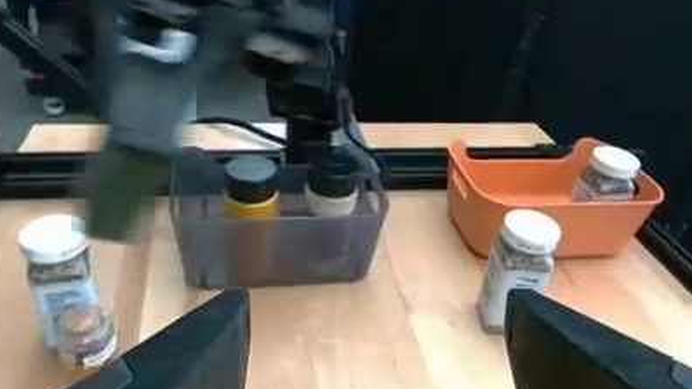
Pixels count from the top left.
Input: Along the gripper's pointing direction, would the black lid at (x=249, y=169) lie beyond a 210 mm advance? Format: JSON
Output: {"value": true}
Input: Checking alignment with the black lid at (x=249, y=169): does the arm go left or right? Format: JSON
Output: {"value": "left"}
